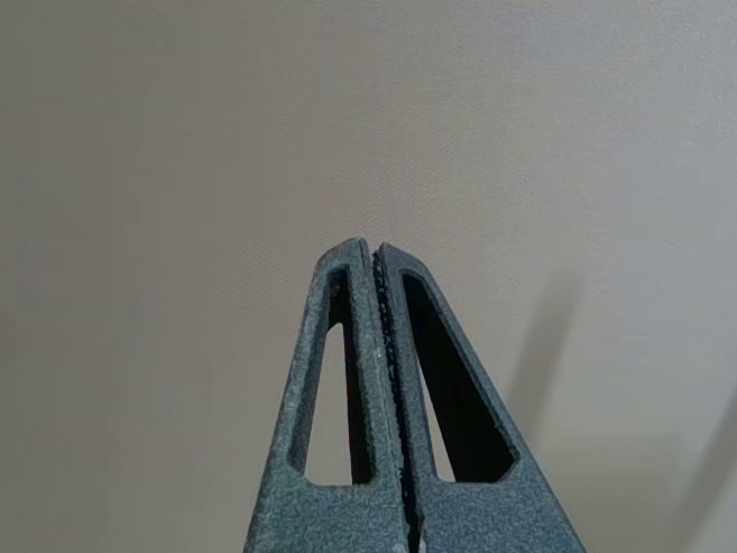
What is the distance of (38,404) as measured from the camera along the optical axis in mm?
496

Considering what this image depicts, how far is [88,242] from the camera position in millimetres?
432

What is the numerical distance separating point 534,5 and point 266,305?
235mm

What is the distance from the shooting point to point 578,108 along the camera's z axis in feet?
1.381

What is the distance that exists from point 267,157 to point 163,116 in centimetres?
6.2

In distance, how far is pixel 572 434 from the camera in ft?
1.856

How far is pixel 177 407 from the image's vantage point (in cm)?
51.0

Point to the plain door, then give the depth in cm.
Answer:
(35, 162), 40.0 cm

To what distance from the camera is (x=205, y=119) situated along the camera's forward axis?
15.68 inches

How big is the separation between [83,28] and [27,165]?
0.287 ft

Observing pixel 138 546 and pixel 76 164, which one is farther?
pixel 138 546

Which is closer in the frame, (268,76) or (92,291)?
(268,76)

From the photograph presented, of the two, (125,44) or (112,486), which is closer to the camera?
(125,44)

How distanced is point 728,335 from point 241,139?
362 mm

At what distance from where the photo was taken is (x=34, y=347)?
0.469m

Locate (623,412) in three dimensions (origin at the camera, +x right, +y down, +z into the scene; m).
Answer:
(0.188, 0.101, 0.557)

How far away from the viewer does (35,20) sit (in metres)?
0.360

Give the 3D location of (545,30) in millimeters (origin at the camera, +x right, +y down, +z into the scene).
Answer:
(92, -129, 394)
